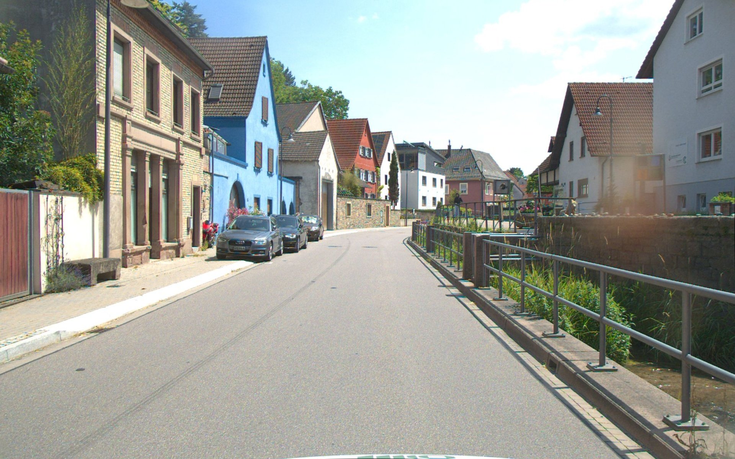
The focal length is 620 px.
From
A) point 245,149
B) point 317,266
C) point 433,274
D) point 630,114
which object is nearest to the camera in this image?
point 433,274

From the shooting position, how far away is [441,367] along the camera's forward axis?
684cm

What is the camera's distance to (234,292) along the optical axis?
12.8 meters

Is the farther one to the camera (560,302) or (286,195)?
(286,195)

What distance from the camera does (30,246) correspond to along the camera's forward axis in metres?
11.8

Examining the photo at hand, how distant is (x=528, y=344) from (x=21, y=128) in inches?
439

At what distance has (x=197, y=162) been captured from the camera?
23683 mm

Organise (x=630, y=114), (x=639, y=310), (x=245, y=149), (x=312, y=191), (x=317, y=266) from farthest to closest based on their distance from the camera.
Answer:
1. (x=312, y=191)
2. (x=630, y=114)
3. (x=245, y=149)
4. (x=317, y=266)
5. (x=639, y=310)

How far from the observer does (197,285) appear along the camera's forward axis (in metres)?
13.8

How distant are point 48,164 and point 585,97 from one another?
35684 millimetres

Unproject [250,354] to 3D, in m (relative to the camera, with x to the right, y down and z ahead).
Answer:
(-1.44, 1.44, 7.26)

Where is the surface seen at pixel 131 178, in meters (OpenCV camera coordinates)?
(-6.65, -1.23, 16.96)

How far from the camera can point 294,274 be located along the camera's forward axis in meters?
16.8

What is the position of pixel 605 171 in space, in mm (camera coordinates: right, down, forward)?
(14297, -3175, 38183)

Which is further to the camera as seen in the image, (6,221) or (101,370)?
(6,221)

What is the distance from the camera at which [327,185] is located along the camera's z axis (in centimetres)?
5430

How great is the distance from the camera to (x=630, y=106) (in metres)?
40.8

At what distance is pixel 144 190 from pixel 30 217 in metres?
6.67

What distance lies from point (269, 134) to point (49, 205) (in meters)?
27.9

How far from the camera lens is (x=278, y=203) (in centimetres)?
4265

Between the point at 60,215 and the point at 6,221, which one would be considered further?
the point at 60,215

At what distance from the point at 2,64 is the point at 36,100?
540 cm

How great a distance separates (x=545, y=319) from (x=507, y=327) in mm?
586
